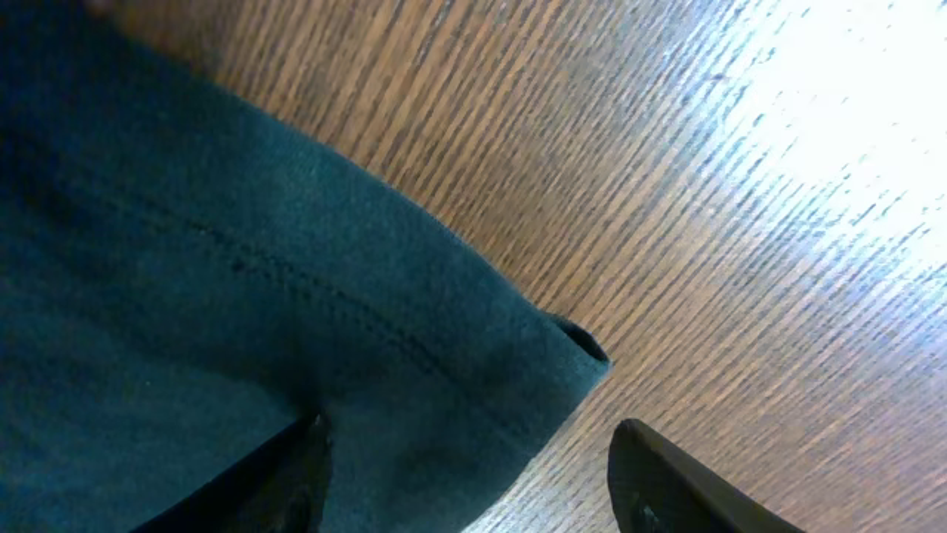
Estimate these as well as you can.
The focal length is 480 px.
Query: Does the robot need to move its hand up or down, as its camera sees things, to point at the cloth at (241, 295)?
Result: Up
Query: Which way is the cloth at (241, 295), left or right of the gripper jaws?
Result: Left
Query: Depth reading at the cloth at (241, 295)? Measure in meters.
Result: 0.09m
